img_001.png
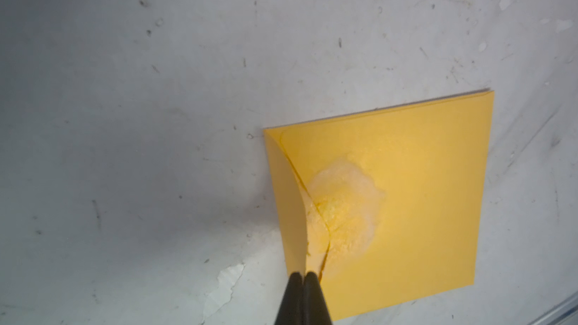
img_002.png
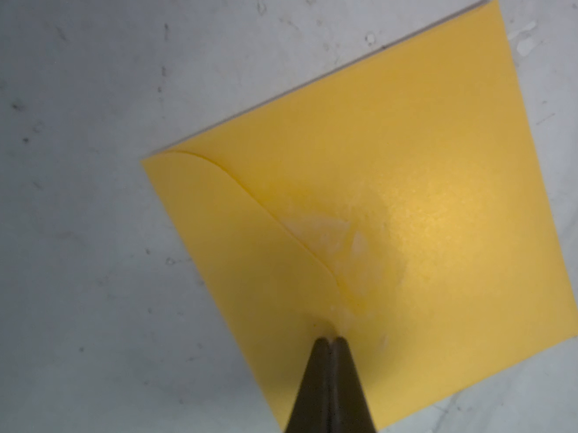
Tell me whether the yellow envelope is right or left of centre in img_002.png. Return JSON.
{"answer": "right"}
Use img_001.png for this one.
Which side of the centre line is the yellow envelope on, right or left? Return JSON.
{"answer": "right"}
